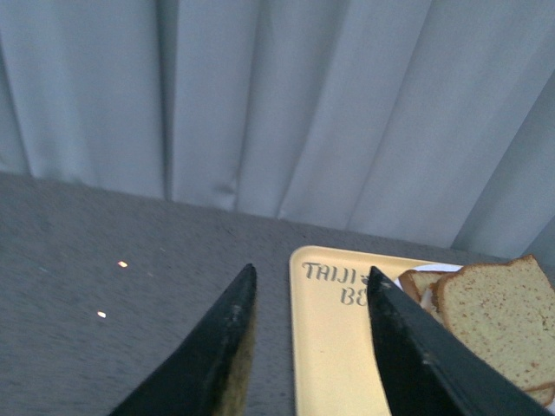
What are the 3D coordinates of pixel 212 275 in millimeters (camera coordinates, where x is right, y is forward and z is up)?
(-68, 368, -66)

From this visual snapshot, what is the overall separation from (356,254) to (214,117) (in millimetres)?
233

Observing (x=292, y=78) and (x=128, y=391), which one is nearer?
(x=128, y=391)

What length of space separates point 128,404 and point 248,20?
34.7 centimetres

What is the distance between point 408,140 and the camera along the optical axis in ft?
1.29

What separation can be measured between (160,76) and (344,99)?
202 millimetres

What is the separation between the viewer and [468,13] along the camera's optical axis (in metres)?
0.32

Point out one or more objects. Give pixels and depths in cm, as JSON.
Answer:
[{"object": "bread", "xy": [503, 313], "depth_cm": 29.3}]

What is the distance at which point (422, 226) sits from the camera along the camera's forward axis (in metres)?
0.47

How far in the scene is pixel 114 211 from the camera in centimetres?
41.2

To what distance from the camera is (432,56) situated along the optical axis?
0.34m

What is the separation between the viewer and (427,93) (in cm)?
36.2

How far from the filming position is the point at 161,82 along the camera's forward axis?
0.38 metres

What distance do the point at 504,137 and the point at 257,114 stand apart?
0.28m

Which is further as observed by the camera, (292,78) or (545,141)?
(545,141)

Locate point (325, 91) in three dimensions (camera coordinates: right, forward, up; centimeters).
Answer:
(5.0, 35.4, 12.5)

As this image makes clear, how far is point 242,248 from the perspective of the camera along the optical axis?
1.341 ft

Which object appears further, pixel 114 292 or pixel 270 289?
pixel 270 289
